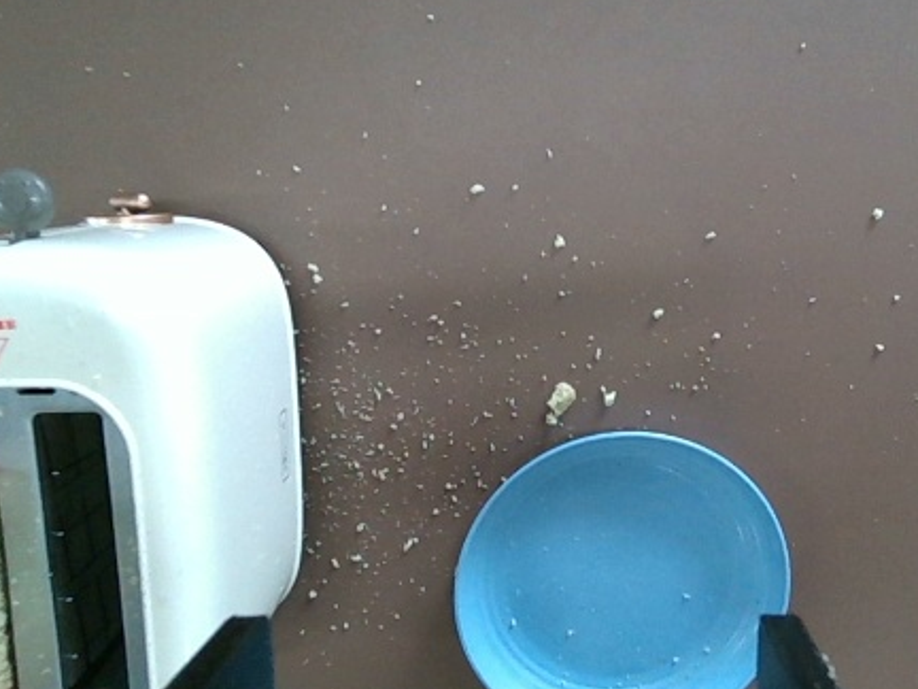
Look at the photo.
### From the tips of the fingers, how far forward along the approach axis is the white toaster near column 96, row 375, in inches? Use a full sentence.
The fingertips would draw even with the white toaster near column 96, row 375 after a forward move of 5.3 inches.

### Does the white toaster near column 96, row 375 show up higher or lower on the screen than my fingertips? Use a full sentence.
The white toaster near column 96, row 375 is higher in the frame.

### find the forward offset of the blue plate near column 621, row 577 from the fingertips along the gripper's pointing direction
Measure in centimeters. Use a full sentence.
Moving straight along its axis, the tool tip reaches the level of the blue plate near column 621, row 577 after 32.4 centimeters.

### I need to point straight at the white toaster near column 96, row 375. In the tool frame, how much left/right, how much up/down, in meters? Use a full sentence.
To line the gripper up with the white toaster near column 96, row 375 in its own frame, it should move 0.161 meters left and 0.031 meters up.

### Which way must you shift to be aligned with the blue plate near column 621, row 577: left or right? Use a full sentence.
Relative to my fingers, the blue plate near column 621, row 577 is on my right.

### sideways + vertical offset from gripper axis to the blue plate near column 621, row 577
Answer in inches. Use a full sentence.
Aligning the claw with the blue plate near column 621, row 577 in the gripper's frame takes 1.6 inches right and 4.8 inches down.

